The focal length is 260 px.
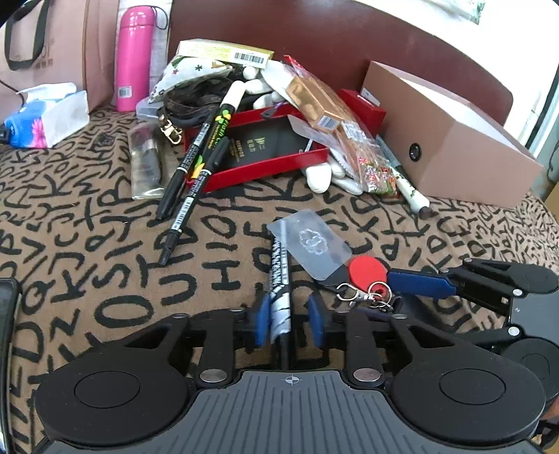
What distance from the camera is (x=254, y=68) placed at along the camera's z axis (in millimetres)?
277

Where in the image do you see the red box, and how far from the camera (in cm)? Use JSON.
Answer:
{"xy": [259, 164], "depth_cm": 22.9}

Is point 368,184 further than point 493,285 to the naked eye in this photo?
Yes

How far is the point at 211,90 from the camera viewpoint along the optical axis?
0.892ft

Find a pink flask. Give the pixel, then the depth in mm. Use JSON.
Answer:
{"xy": [135, 56], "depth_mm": 295}

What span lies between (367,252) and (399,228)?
0.062m

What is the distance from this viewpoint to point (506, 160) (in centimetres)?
27.8

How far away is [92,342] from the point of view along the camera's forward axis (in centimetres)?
11.5

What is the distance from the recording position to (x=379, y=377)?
5.8 cm

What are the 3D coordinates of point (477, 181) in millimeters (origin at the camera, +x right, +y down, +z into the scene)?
(281, -84, 309)

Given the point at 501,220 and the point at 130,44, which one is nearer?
the point at 130,44

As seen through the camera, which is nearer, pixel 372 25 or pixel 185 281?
pixel 185 281

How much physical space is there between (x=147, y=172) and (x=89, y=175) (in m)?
0.080

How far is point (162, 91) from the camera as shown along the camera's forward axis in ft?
0.829

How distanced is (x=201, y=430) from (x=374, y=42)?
22.08 inches

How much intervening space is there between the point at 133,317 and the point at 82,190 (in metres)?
0.160

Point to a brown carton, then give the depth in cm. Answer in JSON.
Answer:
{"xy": [451, 140], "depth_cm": 25.0}

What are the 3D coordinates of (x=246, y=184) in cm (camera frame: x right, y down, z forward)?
(-4.2, -5.1, 24.9)

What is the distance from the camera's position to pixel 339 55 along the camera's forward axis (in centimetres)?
39.5

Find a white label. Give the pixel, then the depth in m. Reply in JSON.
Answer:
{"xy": [280, 290], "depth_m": 0.149}

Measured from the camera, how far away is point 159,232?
0.188 m
